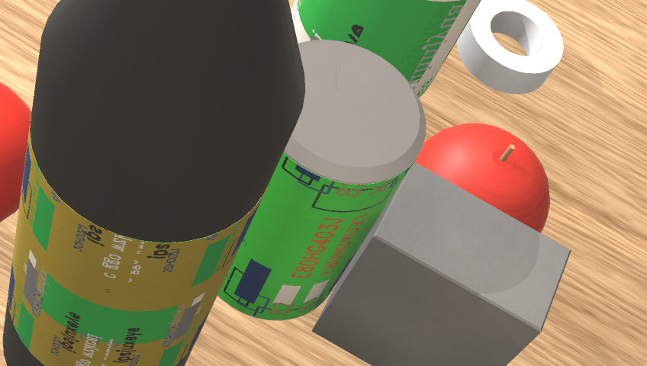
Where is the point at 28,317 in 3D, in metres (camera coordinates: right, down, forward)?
(-0.105, 0.048, 0.392)

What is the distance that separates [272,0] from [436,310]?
0.651ft

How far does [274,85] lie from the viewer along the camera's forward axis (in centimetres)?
29.5

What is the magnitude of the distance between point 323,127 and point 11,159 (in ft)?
0.424

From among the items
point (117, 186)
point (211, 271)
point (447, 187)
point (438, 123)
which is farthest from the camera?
point (438, 123)

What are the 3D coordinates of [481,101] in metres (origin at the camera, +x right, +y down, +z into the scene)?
(0.086, -0.044, 0.601)

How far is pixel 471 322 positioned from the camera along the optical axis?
17.23 inches

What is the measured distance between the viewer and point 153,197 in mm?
303

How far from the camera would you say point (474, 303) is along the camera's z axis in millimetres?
428

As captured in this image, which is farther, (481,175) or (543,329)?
(543,329)

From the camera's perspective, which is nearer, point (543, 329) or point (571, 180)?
point (543, 329)

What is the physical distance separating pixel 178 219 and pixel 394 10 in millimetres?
225

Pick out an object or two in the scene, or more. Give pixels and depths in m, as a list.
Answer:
- box (443,281): 0.426 m

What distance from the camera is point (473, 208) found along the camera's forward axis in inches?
17.55

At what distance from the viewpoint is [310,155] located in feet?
1.289

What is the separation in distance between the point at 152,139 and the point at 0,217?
18.6 cm

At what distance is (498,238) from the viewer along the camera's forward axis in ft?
1.447

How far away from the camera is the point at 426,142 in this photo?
0.515 metres
